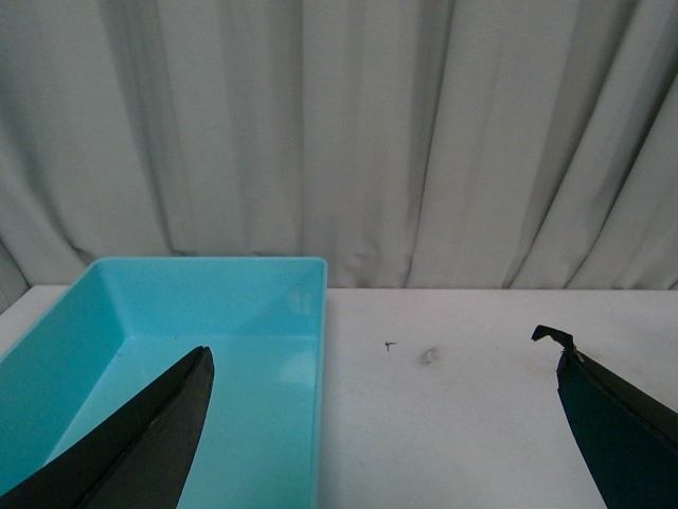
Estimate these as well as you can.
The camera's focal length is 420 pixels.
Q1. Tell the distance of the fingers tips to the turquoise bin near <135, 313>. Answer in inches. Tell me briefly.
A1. 17 inches, roughly.

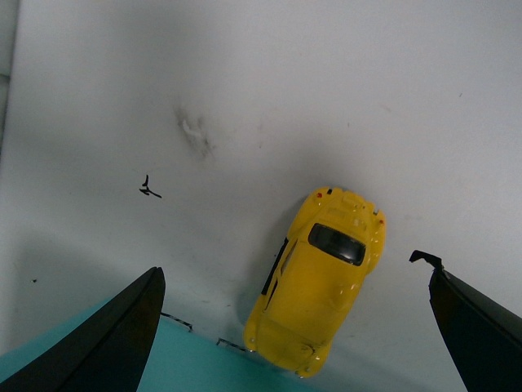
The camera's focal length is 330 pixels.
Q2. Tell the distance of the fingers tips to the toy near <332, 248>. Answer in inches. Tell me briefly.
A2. 2 inches, roughly.

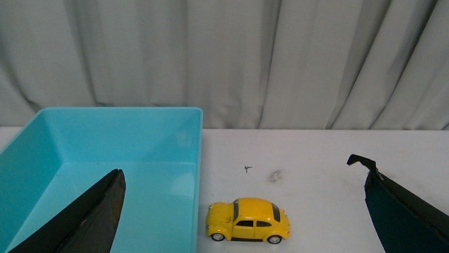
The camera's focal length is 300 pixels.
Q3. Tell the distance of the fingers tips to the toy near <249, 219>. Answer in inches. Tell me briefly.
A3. 11 inches, roughly.

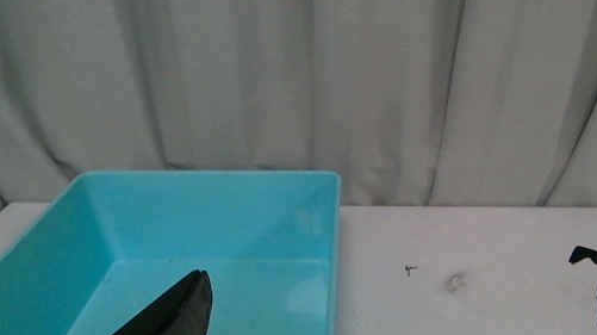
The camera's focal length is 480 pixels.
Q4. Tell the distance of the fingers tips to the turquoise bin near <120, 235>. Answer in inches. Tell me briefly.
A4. 17 inches, roughly.

